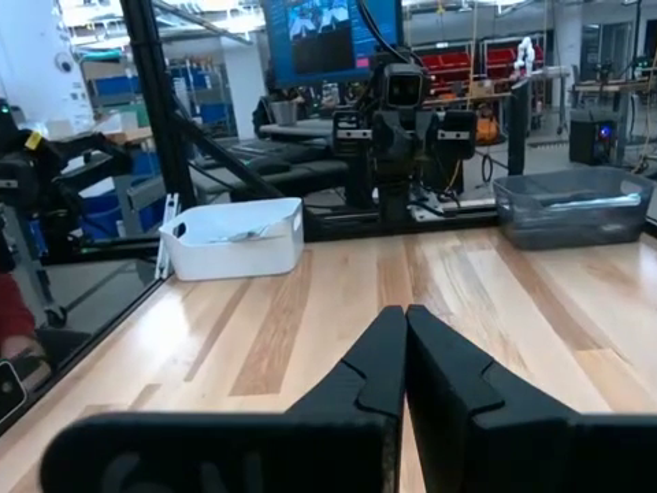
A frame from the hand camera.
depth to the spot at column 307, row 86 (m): 1.4
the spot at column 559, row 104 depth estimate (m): 4.4
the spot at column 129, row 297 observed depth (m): 0.7
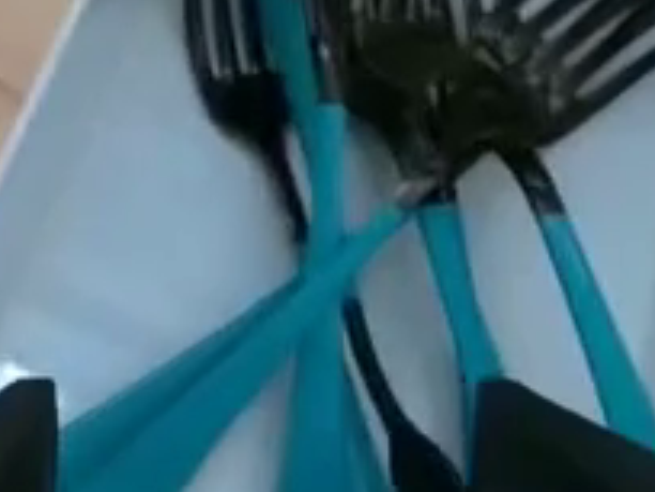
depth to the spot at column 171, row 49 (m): 0.2
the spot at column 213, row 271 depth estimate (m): 0.2
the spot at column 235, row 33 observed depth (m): 0.2
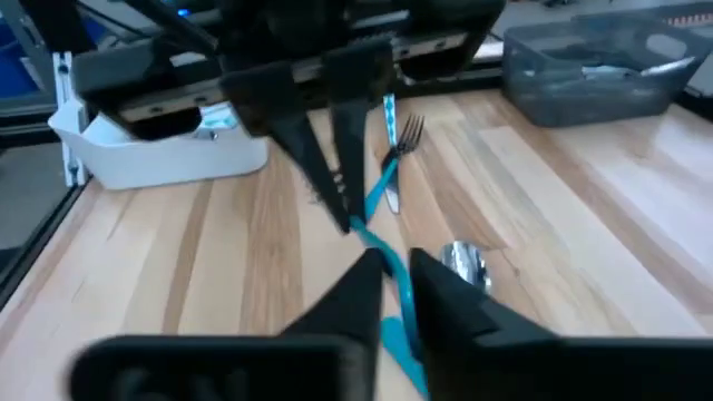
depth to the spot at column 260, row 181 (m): 0.4
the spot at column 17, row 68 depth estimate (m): 1.7
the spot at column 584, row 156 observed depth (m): 0.4
